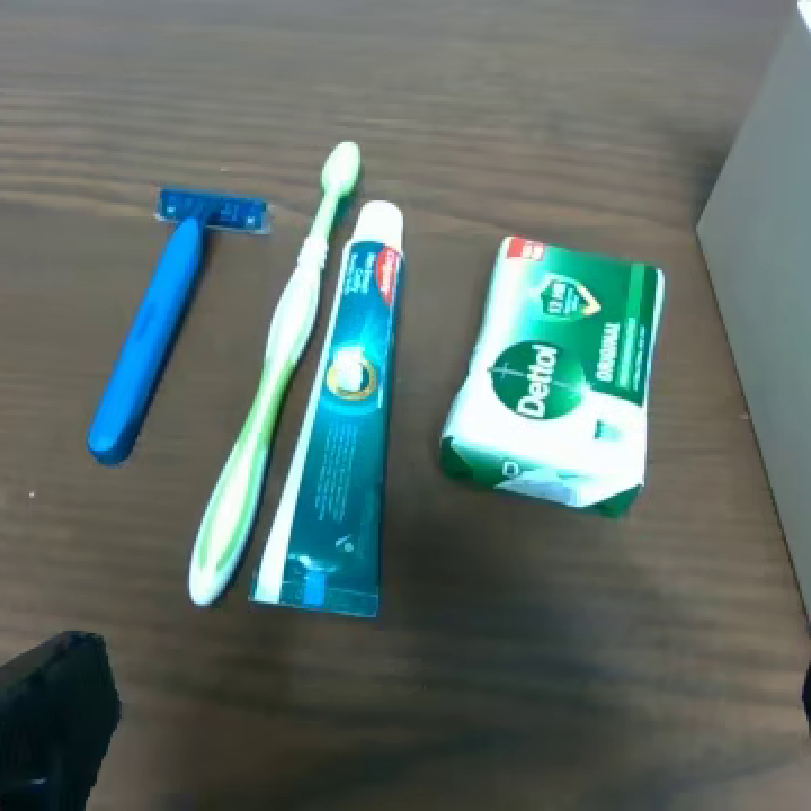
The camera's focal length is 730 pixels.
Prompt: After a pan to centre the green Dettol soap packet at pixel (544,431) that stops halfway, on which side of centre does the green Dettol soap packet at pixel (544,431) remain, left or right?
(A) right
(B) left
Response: A

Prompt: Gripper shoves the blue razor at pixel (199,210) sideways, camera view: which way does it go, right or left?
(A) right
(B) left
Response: B

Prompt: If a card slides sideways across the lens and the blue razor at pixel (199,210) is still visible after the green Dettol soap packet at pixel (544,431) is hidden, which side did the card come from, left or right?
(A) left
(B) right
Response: B

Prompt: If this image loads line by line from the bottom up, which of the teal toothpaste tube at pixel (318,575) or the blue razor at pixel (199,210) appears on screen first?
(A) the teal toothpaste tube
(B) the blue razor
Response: A

